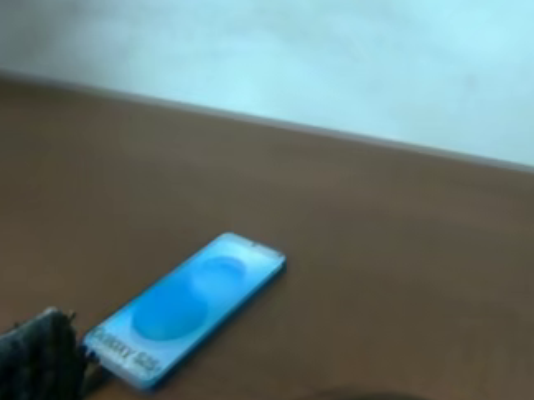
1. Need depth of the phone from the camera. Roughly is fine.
Close to 15 inches.
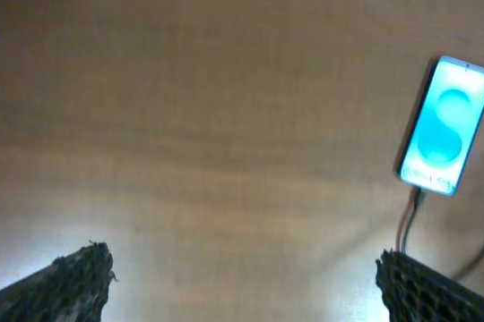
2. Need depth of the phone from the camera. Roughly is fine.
Close to 14 inches.
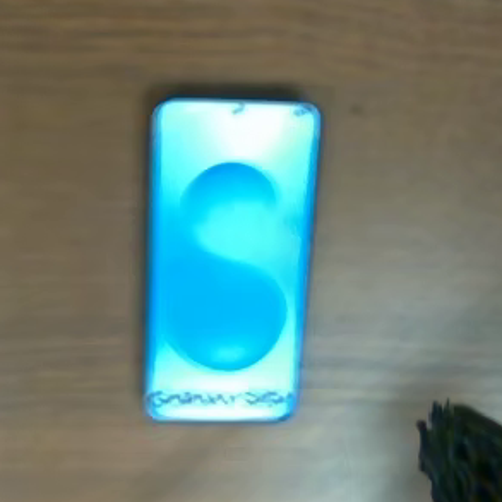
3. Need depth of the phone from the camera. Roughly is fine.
Close to 10 inches.
